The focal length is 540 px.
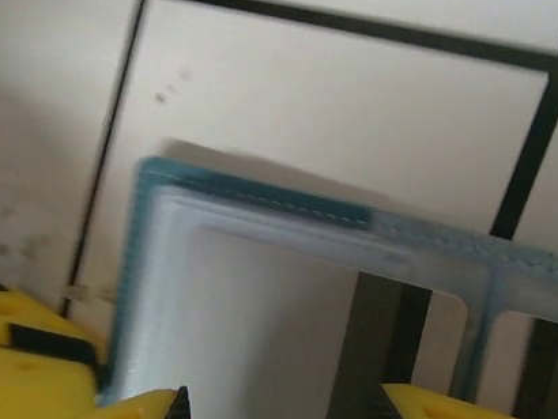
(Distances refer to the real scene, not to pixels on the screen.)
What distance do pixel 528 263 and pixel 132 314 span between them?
0.089 metres

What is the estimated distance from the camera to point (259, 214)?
11.5 cm

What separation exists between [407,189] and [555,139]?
0.027m

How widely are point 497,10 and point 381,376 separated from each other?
0.070m

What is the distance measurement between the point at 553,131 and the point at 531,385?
0.043 m

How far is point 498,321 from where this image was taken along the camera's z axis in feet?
0.308

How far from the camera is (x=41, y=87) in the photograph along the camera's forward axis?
157mm

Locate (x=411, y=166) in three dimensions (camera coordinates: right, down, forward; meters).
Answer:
(0.025, -0.008, 0.103)

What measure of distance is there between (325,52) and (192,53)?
0.035 meters

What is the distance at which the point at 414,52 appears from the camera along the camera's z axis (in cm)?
10.4

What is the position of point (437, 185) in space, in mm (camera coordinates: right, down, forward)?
(30, -4, 101)

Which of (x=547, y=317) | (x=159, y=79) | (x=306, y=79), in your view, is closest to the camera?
(x=547, y=317)

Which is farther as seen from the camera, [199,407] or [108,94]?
[108,94]

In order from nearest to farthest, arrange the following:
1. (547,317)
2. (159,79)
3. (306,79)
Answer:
(547,317)
(306,79)
(159,79)

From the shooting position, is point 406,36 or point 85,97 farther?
point 85,97

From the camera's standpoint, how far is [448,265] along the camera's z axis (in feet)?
0.321

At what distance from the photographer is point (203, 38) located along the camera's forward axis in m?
0.128

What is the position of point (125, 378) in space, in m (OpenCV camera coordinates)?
(-0.038, 0.042, 0.132)

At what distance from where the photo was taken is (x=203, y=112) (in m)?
0.128

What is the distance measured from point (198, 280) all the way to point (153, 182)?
1.04 inches

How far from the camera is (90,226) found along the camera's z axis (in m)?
0.146

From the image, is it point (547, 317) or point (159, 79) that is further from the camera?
point (159, 79)

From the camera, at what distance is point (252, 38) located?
12.1 centimetres
